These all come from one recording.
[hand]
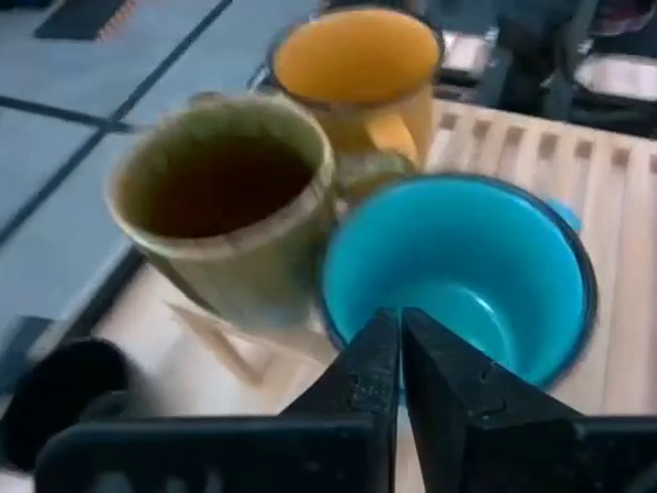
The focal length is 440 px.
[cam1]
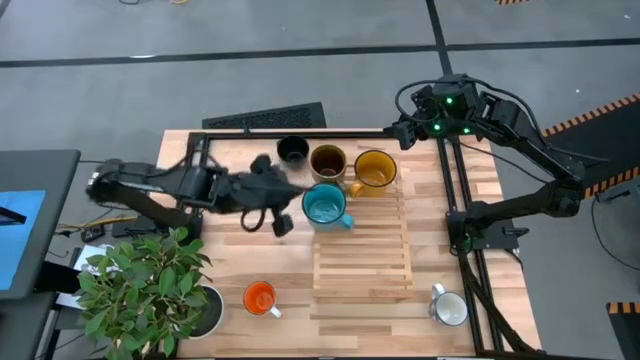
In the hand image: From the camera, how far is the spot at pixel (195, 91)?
approximately 234.0 centimetres
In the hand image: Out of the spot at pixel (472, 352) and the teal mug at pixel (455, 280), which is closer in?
the spot at pixel (472, 352)
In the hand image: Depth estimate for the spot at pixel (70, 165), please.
approximately 211.5 centimetres
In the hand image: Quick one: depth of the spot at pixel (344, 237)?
approximately 20.2 centimetres
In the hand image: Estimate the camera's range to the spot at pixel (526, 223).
approximately 20.6 centimetres
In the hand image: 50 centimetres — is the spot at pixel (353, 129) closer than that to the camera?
yep
